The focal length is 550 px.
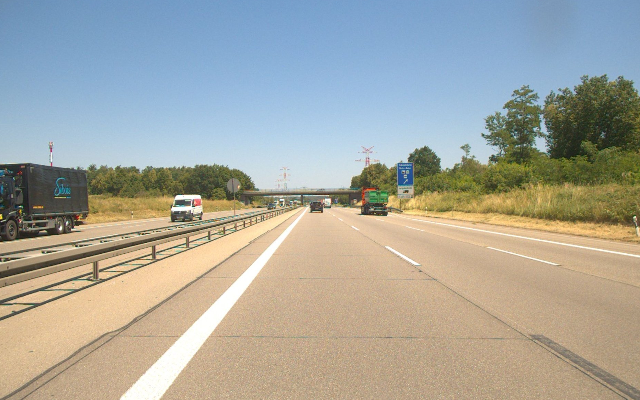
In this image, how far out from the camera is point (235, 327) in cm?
678

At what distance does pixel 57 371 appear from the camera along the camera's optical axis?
5024mm

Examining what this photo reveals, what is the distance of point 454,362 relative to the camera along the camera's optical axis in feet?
17.6

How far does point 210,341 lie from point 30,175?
29.3 meters

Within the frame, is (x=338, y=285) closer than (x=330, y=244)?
Yes

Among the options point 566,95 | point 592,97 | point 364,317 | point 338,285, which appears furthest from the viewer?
point 566,95

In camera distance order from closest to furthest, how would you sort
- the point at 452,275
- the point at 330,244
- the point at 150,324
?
the point at 150,324, the point at 452,275, the point at 330,244

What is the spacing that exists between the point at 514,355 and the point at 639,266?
34.7 feet

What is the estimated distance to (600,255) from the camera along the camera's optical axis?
1693 cm

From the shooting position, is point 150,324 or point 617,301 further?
point 617,301

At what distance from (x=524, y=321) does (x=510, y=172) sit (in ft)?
176

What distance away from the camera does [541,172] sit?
185ft

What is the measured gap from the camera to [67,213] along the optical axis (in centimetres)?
3563

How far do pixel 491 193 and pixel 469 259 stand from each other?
4407cm

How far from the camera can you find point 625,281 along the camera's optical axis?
11118 millimetres

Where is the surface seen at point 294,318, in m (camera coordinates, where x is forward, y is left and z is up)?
(7.32, 0.34, -1.49)

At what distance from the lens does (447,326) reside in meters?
6.99

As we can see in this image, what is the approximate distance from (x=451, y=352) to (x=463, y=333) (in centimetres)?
84

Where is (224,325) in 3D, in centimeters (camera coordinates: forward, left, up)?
(688, 118, -148)

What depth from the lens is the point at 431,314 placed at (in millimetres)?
7680

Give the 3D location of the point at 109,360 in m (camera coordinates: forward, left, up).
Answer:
(5.35, 2.02, -1.47)

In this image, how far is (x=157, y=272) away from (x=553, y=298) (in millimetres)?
8008
